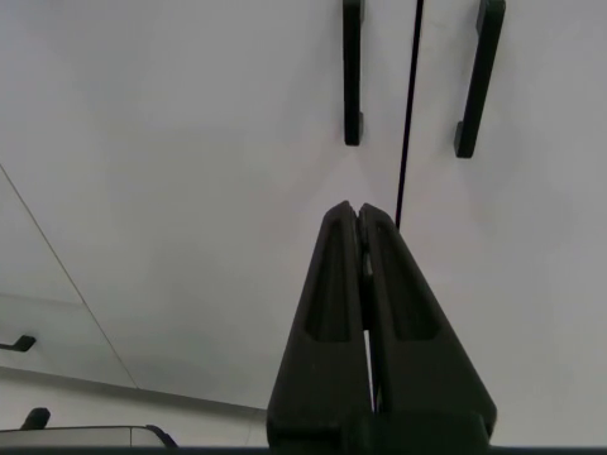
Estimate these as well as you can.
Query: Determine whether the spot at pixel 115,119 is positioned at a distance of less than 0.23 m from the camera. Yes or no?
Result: no
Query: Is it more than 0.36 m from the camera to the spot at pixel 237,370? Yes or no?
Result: yes
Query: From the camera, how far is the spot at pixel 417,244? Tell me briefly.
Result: About 0.343 m from the camera.
